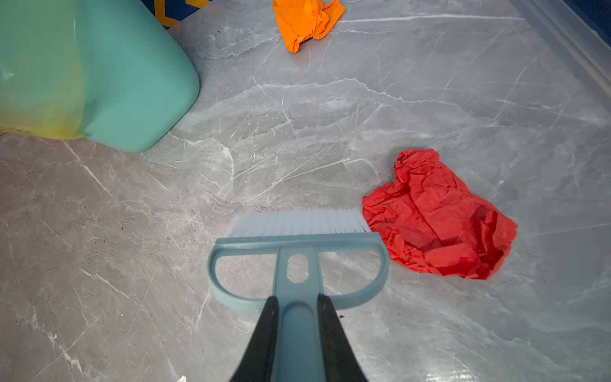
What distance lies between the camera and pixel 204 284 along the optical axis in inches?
10.44

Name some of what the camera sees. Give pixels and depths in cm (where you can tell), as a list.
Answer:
- red scrap (436,215): 18.8 cm
- blue brush (298,261)

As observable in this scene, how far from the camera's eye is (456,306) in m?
0.182

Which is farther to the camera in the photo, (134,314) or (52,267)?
(52,267)

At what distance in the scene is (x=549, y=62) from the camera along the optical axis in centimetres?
20.8

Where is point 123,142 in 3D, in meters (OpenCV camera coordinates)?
(-0.268, -0.061, 0.330)

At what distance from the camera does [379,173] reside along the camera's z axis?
233 millimetres

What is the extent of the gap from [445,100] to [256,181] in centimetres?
23.4

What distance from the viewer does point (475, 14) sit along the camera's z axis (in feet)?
0.806

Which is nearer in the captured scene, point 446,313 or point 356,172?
point 446,313

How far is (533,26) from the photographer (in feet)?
0.729

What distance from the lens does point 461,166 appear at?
0.209m

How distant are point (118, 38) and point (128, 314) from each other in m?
0.326

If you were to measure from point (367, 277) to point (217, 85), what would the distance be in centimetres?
34.4

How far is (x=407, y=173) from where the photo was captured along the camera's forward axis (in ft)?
0.666

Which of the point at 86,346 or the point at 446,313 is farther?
the point at 86,346

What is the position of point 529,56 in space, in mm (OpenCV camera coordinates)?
(232, -120, 216)

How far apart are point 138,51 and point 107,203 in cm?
24.5
